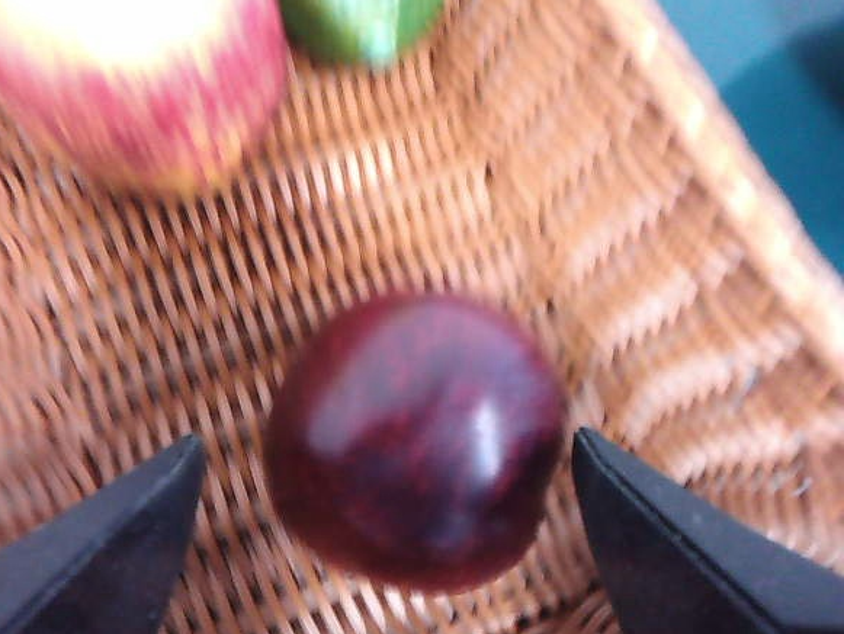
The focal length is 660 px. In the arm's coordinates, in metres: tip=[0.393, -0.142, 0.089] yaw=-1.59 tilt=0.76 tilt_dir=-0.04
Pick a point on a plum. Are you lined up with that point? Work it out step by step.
Plum: at (414, 436)
Where the gripper would land if lowered vertically: (395, 450)
Error right in the image ~ 0.003 m
Error up in the image ~ 0.001 m
Image right, in the arm's axes = (cos(yaw), sin(yaw)) = (cos(-1.59), sin(-1.59)) = (-0.019, -1.000)
Image up, in the arm's axes = (-sin(yaw), cos(yaw)) = (1.000, -0.019)
Move = error right * image right + error up * image up = 0.003 * (-0.019, -1.000) + 0.001 * (1.000, -0.019) = (0.001, -0.003) m
Target = tip + move = (0.393, -0.142) + (0.001, -0.003) = (0.394, -0.145) m
Length of the move = sqrt(0.001**2 + (-0.003)**2) = 0.003 m
Lined up (within 0.02 m)? 0.003 < 0.02, so yes
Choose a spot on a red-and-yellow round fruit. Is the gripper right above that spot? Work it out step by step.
Red-and-yellow round fruit: at (127, 58)
Where the gripper would land if lowered vertically: (395, 450)
Error right in the image ~ -0.054 m
Error up in the image ~ 0.077 m
Image right, in the arm's axes = (cos(yaw), sin(yaw)) = (cos(-1.59), sin(-1.59)) = (-0.019, -1.000)
Image up, in the arm's axes = (-sin(yaw), cos(yaw)) = (1.000, -0.019)
Move = error right * image right + error up * image up = -0.054 * (-0.019, -1.000) + 0.077 * (1.000, -0.019) = (0.078, 0.053) m
Target = tip + move = (0.393, -0.142) + (0.078, 0.053) = (0.471, -0.089) m
Length of the move = sqrt(0.078**2 + 0.053**2) = 0.094 m
Lined up (within 0.02 m)? 0.094 >= 0.02, so no
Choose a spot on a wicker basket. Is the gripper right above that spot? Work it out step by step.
Wicker basket: at (668, 278)
Where the gripper would land if lowered vertically: (395, 450)
Error right in the image ~ 0.065 m
Error up in the image ~ 0.042 m
Image right, in the arm's axes = (cos(yaw), sin(yaw)) = (cos(-1.59), sin(-1.59)) = (-0.019, -1.000)
Image up, in the arm's axes = (-sin(yaw), cos(yaw)) = (1.000, -0.019)
Move = error right * image right + error up * image up = 0.065 * (-0.019, -1.000) + 0.042 * (1.000, -0.019) = (0.041, -0.066) m
Target = tip + move = (0.393, -0.142) + (0.041, -0.066) = (0.434, -0.208) m
Length of the move = sqrt(0.041**2 + (-0.066)**2) = 0.078 m
Lined up (within 0.02 m)? 0.078 >= 0.02, so no
